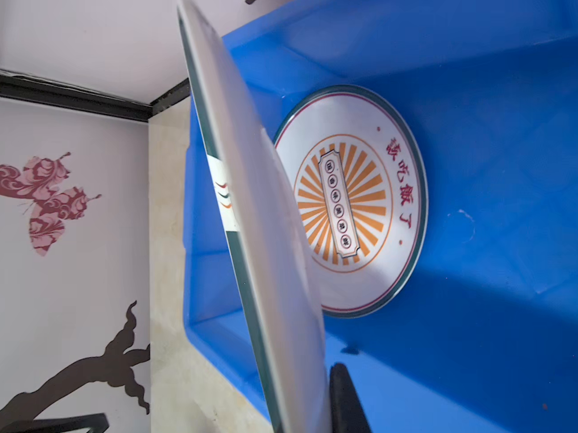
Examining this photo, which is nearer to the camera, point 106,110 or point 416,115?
point 416,115

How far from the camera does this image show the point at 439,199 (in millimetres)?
197

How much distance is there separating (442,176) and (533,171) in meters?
0.052

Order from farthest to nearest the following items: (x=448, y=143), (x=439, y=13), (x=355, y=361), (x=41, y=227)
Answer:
(x=41, y=227) → (x=355, y=361) → (x=448, y=143) → (x=439, y=13)

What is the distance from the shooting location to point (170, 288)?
58.9 centimetres

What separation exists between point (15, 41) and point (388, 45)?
545mm

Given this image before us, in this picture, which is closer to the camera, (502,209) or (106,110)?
(502,209)

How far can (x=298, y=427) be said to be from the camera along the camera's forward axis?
0.207 ft

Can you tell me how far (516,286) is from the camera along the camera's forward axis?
6.46 inches

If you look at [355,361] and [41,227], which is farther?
[41,227]

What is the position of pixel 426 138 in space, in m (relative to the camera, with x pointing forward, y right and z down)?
(0.202, 0.098, -0.052)

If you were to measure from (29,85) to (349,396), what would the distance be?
0.734m

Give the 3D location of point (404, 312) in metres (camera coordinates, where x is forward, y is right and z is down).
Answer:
(0.222, 0.089, 0.069)

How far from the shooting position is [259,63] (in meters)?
0.242

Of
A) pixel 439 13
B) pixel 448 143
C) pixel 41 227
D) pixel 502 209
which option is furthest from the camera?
pixel 41 227

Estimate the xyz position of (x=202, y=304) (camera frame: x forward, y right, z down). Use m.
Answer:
(0.299, -0.080, 0.078)

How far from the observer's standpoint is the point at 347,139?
24.5 centimetres

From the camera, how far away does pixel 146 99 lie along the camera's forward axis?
664 millimetres

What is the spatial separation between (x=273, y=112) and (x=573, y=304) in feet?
0.906

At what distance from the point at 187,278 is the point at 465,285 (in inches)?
9.15

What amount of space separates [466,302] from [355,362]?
0.113 metres

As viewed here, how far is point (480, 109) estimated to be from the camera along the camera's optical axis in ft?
0.572

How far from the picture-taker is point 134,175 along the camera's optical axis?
712mm
